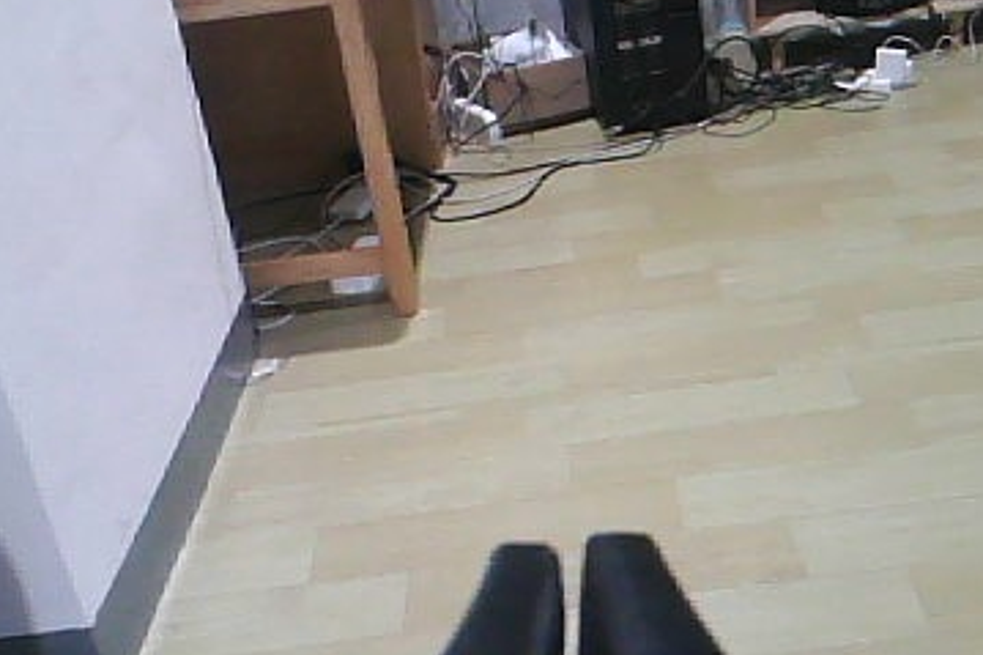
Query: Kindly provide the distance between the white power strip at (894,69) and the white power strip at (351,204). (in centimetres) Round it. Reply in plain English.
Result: I'd say 131 cm.
